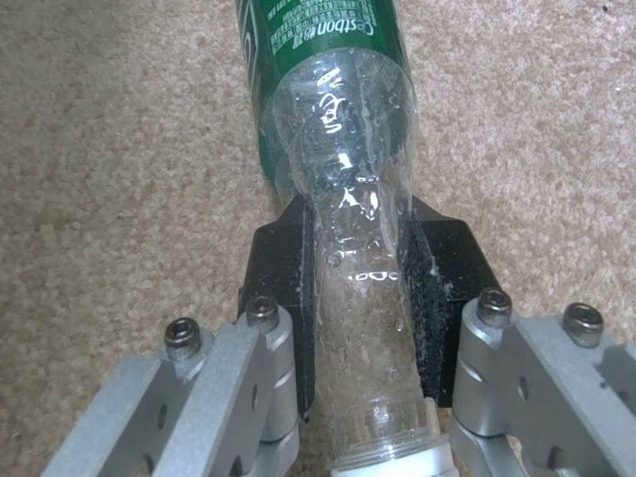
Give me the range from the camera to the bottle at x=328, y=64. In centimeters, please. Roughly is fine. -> 11 centimeters.
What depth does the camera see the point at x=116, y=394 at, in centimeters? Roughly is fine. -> 7 centimeters.
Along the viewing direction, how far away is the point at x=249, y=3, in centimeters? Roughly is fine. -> 13 centimeters.
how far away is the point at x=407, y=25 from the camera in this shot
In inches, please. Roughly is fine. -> 9 inches.
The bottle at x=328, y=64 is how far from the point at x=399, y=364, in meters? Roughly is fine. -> 0.06 meters.
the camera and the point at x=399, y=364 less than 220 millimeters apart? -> Yes.
